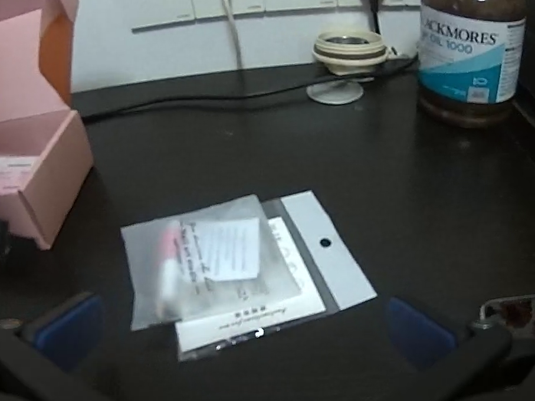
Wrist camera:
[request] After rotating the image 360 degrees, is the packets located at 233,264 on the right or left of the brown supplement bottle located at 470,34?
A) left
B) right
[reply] A
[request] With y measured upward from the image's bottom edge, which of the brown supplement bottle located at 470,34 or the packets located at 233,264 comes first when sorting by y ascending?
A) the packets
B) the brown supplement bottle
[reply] A
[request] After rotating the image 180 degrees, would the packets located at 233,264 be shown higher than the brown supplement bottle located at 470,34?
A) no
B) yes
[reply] B
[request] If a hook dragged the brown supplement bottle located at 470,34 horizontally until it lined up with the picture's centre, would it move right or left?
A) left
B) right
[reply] A
